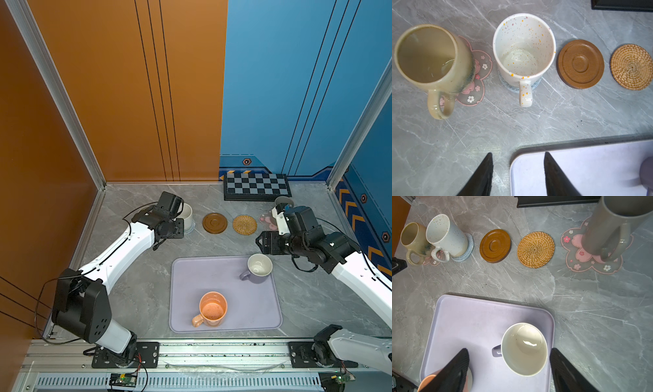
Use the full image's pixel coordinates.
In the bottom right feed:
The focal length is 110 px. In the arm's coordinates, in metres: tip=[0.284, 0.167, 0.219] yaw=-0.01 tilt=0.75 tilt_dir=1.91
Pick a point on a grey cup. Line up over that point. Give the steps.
Grey cup: pixel (610, 221)
Going straight down, the gripper lands at: (532, 329)
Gap right in the picture ≈ 0.151 m
Gap up in the picture ≈ 0.176 m
Picture right, in the arm's axes = (cos(yaw), sin(yaw)) = (cos(-0.01), sin(-0.01)) = (1.000, -0.010)
Picture up, in the arm's axes = (-sin(yaw), cos(yaw)) = (0.010, 1.000)
Move = gap right × picture right + gap up × picture up = 0.151 × (1.000, -0.010) + 0.176 × (0.010, 1.000) = (0.153, 0.174) m
Goal = tip + move = (0.284, 0.167) + (0.153, 0.174) = (0.437, 0.341) m
Length of the move = √(0.153² + 0.174²) = 0.232 m
Already lined up (within 0.02 m)? 0.232 ≥ 0.02, so no
